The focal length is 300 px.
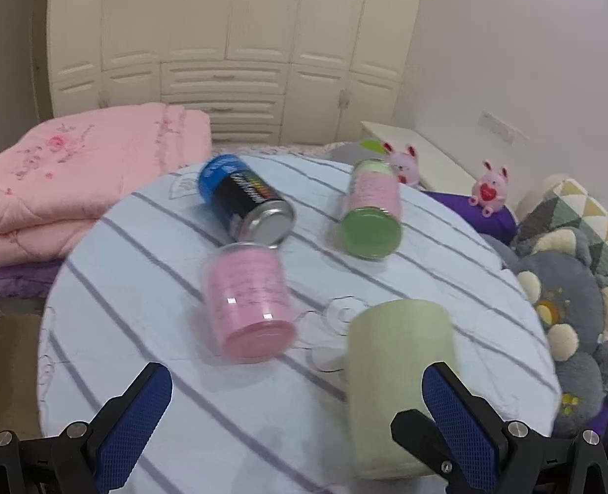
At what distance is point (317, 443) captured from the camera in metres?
0.17

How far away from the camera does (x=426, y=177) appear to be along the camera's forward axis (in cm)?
118.5

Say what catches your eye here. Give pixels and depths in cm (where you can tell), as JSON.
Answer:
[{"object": "grey plush cushion", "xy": [563, 298]}, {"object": "green lid", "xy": [371, 214], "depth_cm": 29.1}, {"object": "striped cloth", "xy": [184, 451], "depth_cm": 14.6}]

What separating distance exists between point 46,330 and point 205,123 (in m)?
1.33

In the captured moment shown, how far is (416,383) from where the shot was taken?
15.0 centimetres

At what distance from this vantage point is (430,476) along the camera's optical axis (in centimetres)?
15.3

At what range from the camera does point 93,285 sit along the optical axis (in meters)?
0.23

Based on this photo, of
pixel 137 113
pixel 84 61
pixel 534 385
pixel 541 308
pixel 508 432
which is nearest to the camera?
pixel 508 432

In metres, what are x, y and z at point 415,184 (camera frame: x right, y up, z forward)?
(0.276, 0.159, 0.709)

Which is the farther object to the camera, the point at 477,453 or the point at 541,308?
the point at 541,308

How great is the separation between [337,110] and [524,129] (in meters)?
1.28

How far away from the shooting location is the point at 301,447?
165 millimetres

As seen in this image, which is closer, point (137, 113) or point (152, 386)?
point (152, 386)

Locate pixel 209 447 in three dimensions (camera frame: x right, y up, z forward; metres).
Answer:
(-0.059, -0.124, 0.153)

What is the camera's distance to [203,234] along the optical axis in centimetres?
31.1

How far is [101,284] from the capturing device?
0.24 m

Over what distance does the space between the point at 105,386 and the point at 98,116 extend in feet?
4.50

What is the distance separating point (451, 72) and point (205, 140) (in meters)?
1.39
